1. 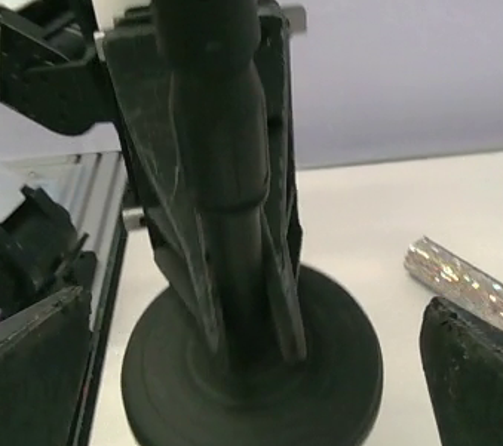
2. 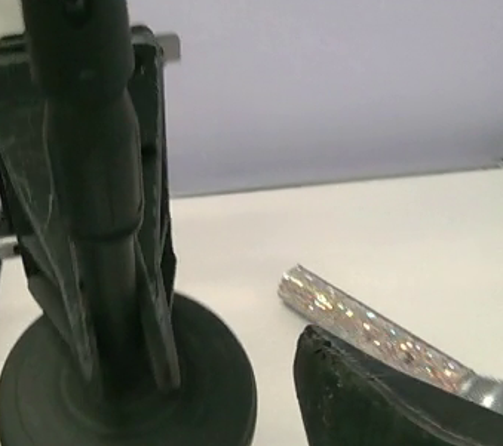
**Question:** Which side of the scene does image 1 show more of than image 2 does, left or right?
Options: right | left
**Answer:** left

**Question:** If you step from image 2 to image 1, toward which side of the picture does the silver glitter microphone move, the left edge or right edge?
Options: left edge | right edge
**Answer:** right edge

